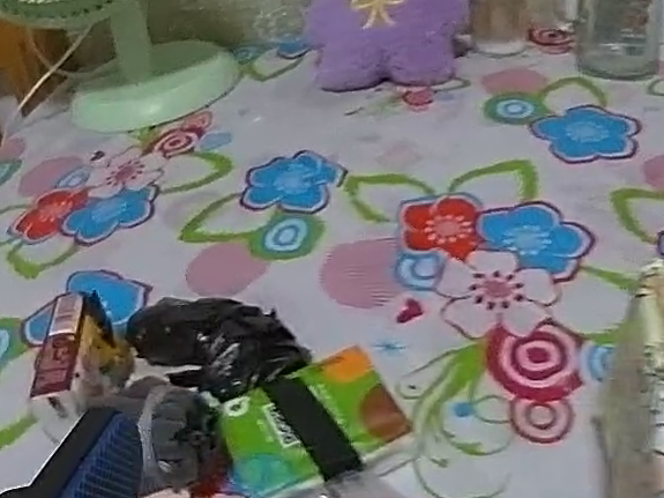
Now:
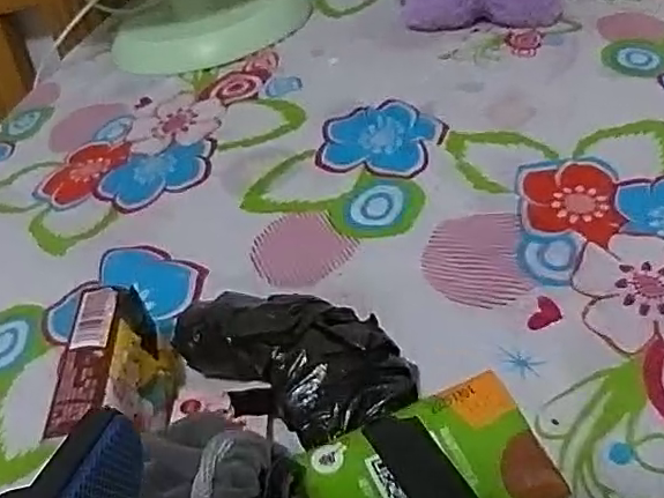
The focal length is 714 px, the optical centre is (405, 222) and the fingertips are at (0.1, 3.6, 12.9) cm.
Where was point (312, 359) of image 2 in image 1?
[227, 340]
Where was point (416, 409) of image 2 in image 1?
[300, 372]
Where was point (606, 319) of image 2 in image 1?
[459, 314]
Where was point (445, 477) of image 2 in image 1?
[319, 418]
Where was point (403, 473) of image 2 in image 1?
[290, 415]
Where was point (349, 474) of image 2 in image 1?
[251, 416]
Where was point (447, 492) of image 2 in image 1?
[321, 428]
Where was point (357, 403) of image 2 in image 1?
[260, 371]
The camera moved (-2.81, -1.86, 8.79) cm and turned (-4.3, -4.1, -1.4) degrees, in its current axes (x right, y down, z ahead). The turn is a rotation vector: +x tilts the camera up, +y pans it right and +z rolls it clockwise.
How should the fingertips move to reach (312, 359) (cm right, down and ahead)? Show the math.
Same point in image 1: (227, 340)
Lens distortion: small
With the camera's turn undone = (227, 340) rotated by (4.3, 4.1, 1.4) degrees = (280, 281)
Disparity in y = 281 - 359 = -78 px
Pixels from centre = 281 - 222 = 59 px
Depth = (focal length * move down - pixels from centre * move ahead) / disparity = (714 * (-1.86) - 59 * 8.79) / (-78) = (-1328.04 - 518.61) / (-78) = -1846.65 / (-78) = 23.7 cm
Right of the camera = (x - centre x) * depth / focal length = (312 - 405) * 23.7 / 714 = -3.1 cm
Down from the camera = (y - centre y) * depth / focal length = (359 - 222) * 23.7 / 714 = 4.5 cm
Offset = (right, down, depth) - fingertips = (-3.1, 4.5, 23.7) - (0.1, 3.6, 12.9) = (-3.2, 0.9, 10.8) cm
Is that point where the fingertips would close? no
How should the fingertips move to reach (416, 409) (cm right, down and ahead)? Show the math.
Same point in image 1: (300, 372)
Lens distortion: small
With the camera's turn undone = (300, 372) rotated by (4.3, 4.1, 1.4) degrees = (350, 314)
Disparity in y = 314 - 409 = -95 px
Pixels from centre = 314 - 222 = 92 px
Depth = (focal length * move down - pixels from centre * move ahead) / disparity = (714 * (-1.86) - 92 * 8.79) / (-95) = (-1328.04 - 808.68) / (-95) = -2136.72 / (-95) = 22.5 cm
Right of the camera = (x - centre x) * depth / focal length = (416 - 405) * 22.5 / 714 = 0.3 cm
Down from the camera = (y - centre y) * depth / focal length = (409 - 222) * 22.5 / 714 = 5.9 cm
Offset = (right, down, depth) - fingertips = (0.3, 5.9, 22.5) - (0.1, 3.6, 12.9) = (0.2, 2.3, 9.6) cm
Is that point where the fingertips would close? no
